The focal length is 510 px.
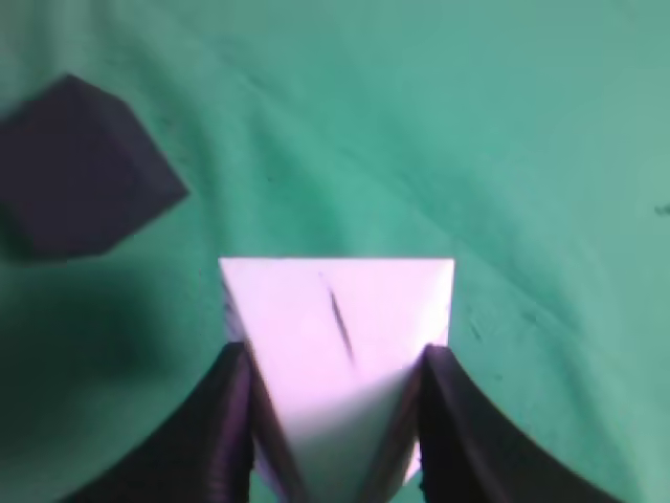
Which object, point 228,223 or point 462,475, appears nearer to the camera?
point 462,475

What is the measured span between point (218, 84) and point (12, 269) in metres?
0.16

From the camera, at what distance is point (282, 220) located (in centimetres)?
28.3

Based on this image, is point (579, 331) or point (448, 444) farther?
point (579, 331)

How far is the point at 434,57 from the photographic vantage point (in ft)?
0.92

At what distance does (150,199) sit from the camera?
0.26m

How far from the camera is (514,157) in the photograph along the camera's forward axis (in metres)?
0.28

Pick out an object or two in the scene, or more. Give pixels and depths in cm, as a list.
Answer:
- pyramid (337,326): 10.9 cm

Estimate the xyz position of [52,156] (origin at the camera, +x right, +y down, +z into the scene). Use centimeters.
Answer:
(-13.6, -3.6, 24.8)

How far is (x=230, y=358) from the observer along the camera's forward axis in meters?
0.11

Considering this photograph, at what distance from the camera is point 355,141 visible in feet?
0.93

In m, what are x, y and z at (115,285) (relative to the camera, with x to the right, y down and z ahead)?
(-0.124, 0.030, 0.289)

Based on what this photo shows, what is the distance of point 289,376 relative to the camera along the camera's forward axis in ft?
0.35

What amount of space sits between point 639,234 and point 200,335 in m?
0.25

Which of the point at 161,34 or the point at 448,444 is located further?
the point at 161,34

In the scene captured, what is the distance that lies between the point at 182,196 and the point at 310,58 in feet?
0.34

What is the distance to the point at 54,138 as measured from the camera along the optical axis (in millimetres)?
248

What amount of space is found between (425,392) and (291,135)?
20.4 cm
